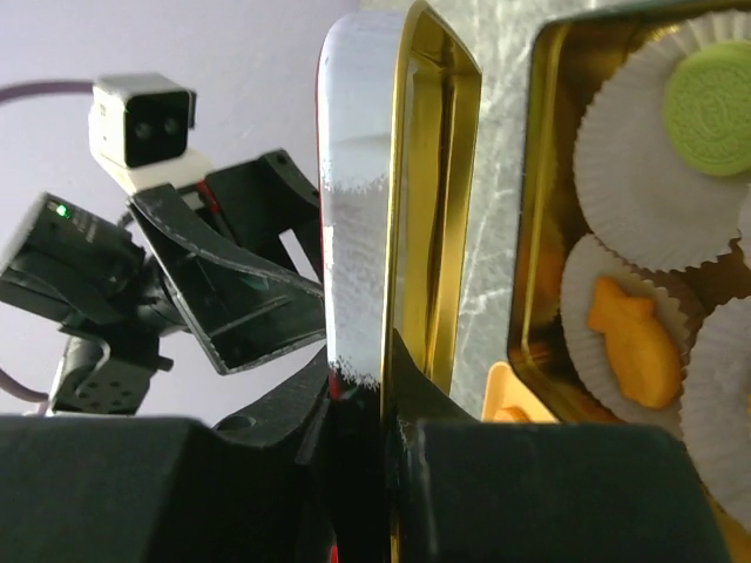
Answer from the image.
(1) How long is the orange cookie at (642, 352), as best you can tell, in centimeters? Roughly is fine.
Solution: about 6 centimeters
